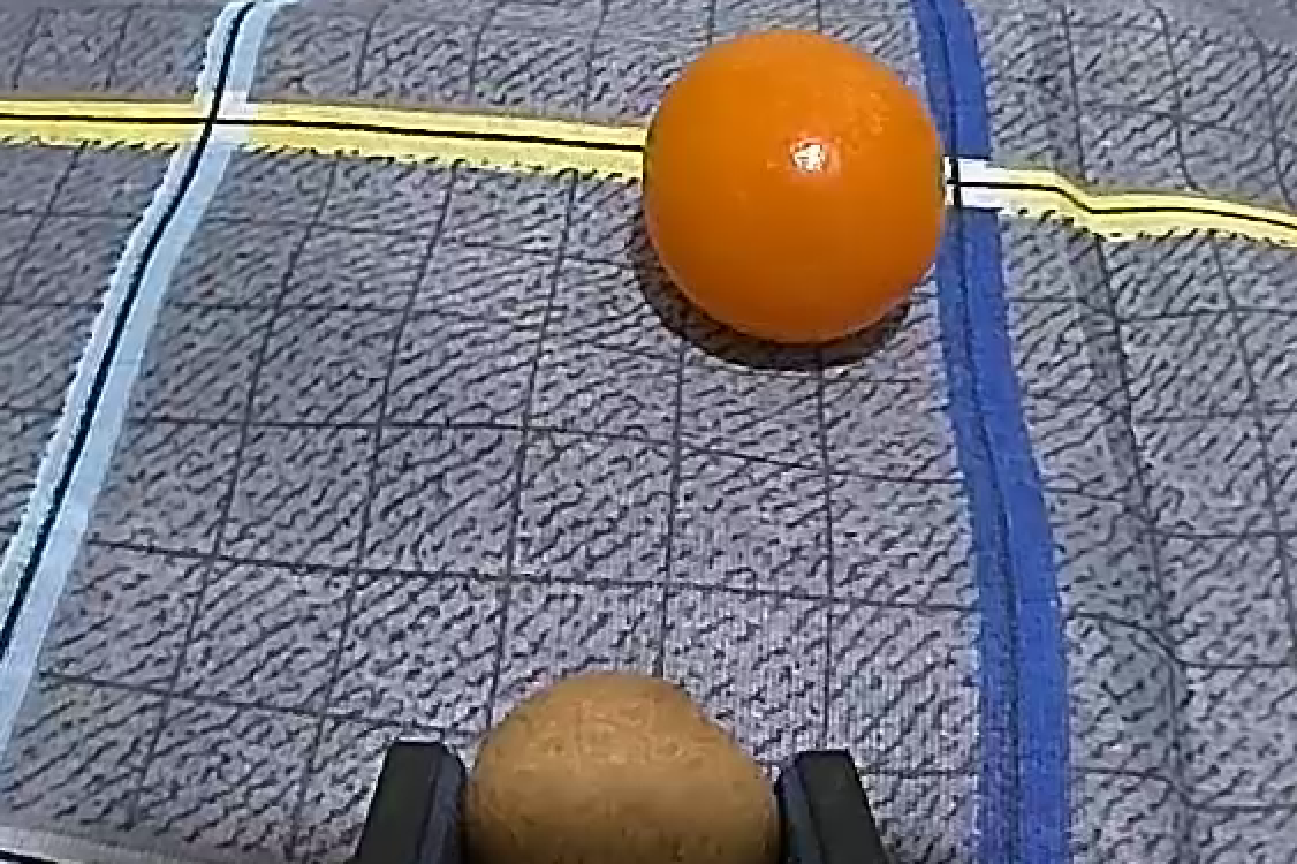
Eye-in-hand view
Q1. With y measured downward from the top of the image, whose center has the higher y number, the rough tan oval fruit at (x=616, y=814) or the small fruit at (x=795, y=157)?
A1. the rough tan oval fruit

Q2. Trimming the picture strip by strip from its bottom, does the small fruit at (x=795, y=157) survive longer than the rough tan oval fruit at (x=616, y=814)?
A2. yes

